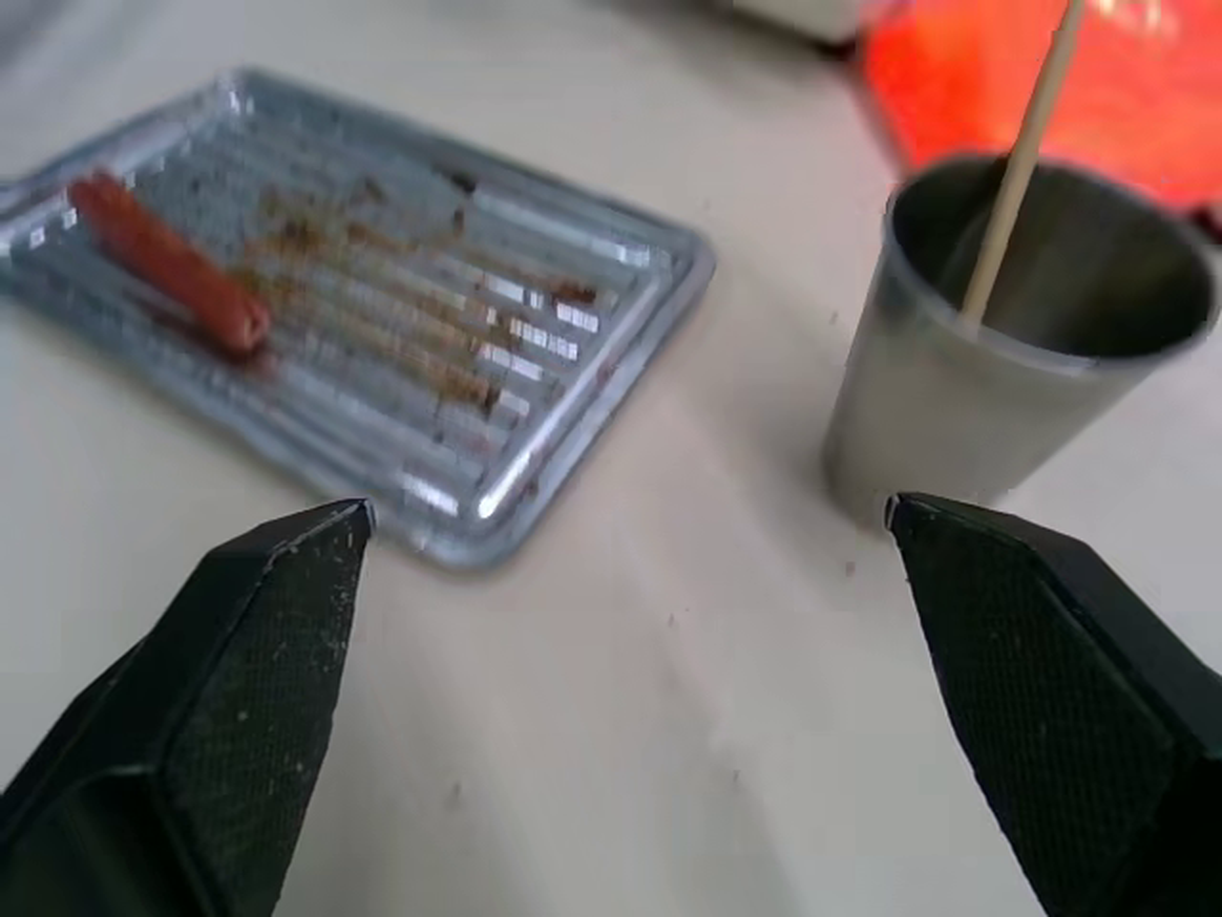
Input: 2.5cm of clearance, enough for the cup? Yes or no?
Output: No.
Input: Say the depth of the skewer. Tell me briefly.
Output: Looking through the camera, the skewer is about 15.4cm away.
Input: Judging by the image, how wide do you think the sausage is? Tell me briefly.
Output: The true width of the sausage is 1.7cm.
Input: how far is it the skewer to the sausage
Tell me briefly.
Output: The vector from the skewer to the sausage has a length of 23.4cm.
